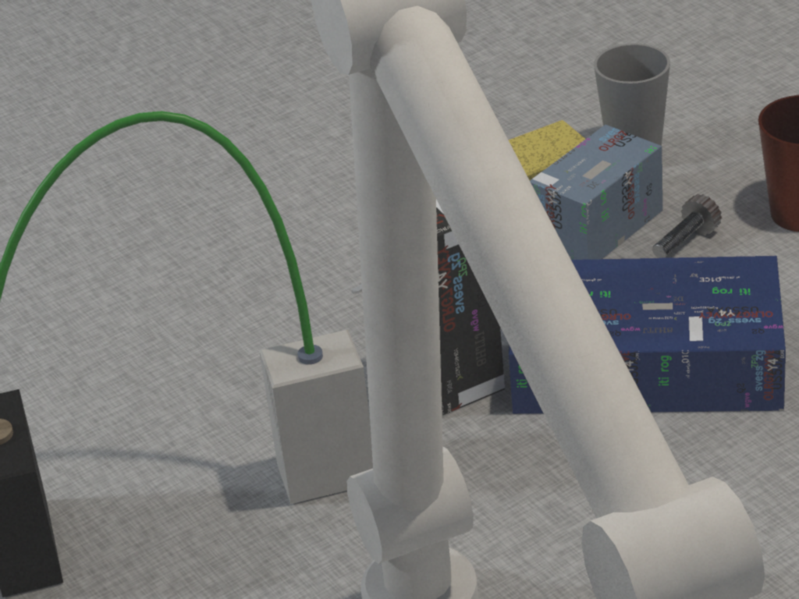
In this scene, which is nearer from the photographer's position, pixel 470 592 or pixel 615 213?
pixel 470 592

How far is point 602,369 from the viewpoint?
1.228 metres

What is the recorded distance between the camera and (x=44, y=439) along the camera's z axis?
6.459ft

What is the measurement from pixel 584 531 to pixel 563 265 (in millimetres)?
155

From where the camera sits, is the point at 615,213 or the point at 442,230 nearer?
the point at 442,230

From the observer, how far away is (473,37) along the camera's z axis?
2466 mm

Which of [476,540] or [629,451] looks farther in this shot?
[476,540]

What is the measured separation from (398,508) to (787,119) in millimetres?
689

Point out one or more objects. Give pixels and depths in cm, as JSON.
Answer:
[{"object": "cup", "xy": [633, 89], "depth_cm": 215.4}]

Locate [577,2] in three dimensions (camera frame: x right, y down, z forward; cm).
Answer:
(20.3, -33.9, 250.7)

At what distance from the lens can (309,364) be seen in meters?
1.810

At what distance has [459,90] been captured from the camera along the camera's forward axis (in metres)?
1.302

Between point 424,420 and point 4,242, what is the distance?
30.43 inches

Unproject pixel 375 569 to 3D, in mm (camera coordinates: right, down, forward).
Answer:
(-19, 216, 1750)

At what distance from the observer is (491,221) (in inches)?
49.88

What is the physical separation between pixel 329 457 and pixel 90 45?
0.850 metres

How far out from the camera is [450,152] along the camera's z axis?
1287mm

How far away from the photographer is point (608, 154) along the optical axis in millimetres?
2116
